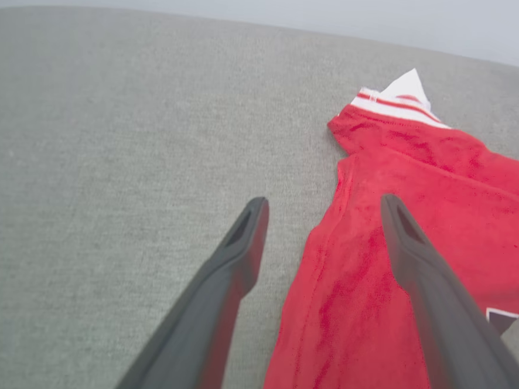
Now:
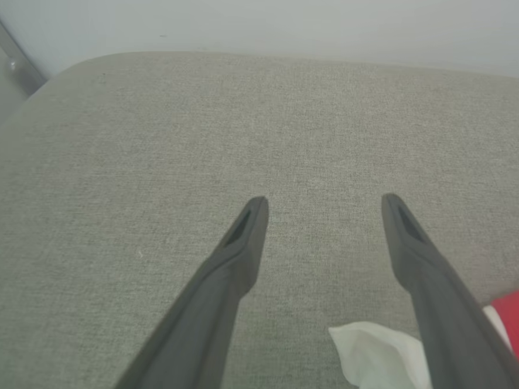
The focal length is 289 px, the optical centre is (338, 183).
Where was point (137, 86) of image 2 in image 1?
[29, 32]
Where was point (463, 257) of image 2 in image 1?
[300, 158]
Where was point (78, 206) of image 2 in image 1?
out of view
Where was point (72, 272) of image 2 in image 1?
out of view
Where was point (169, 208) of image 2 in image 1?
[43, 122]
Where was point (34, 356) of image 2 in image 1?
out of view
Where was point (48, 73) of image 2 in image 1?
out of view
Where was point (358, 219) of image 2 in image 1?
[215, 131]
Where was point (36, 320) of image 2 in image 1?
out of view
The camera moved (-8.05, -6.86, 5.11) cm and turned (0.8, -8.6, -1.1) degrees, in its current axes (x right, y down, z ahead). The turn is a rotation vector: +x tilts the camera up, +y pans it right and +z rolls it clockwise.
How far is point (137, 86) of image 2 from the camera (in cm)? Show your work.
Match in image 1: (29, 32)
Lens distortion: too large to triangulate
Depth ~ 29.5 cm
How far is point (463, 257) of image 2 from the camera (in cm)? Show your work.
Match in image 1: (300, 158)
Lens distortion: small
With the camera's turn undone = (300, 158) rotated by (-0.8, 8.6, 1.1) degrees = (344, 162)
Parallax in x = 344 - 463 = -119 px
Pixels from centre = 344 - 338 = 6 px
Depth = (focal length * move right - pixels from centre * move ahead) / parallax = (289 * (-8.05) - 6 * 5.11) / (-119) = (-2326.45 - 30.66) / (-119) = -2357.11 / (-119) = 19.8 cm
